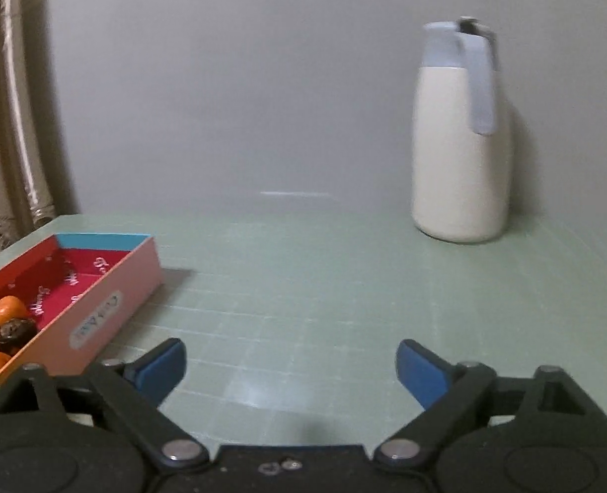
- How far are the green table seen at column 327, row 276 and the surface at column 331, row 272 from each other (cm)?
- Roughly 1.1 cm.
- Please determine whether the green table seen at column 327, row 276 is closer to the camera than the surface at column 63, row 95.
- yes
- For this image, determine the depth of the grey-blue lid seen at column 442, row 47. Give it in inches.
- Maybe 14.2 in.
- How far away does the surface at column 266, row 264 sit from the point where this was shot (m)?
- Estimated at 0.431 m.
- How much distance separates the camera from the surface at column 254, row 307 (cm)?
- 35.0 cm.
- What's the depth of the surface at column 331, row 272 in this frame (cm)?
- Somewhere near 40.3 cm.
